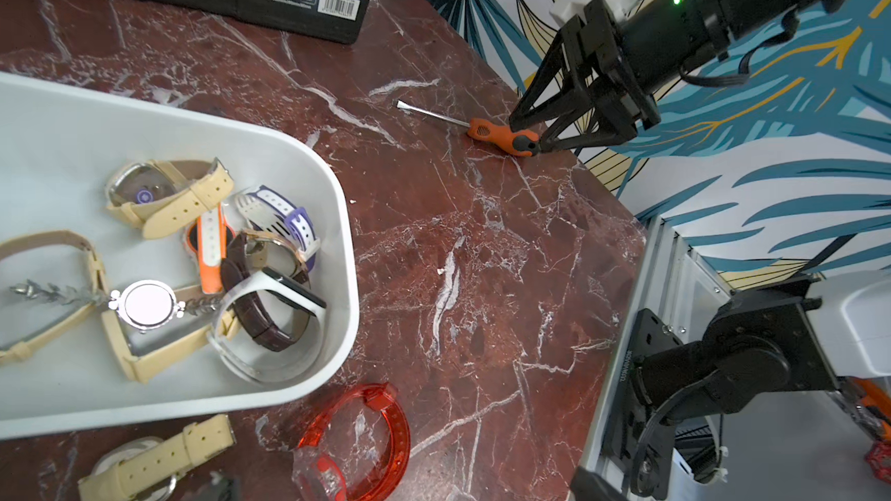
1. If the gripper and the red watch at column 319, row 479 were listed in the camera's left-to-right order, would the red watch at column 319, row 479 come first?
yes
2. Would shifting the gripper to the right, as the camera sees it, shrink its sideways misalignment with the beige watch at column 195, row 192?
no
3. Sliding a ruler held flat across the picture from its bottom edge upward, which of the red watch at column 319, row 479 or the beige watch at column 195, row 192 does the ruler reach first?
the red watch
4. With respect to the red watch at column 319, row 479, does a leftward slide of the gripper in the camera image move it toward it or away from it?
toward it
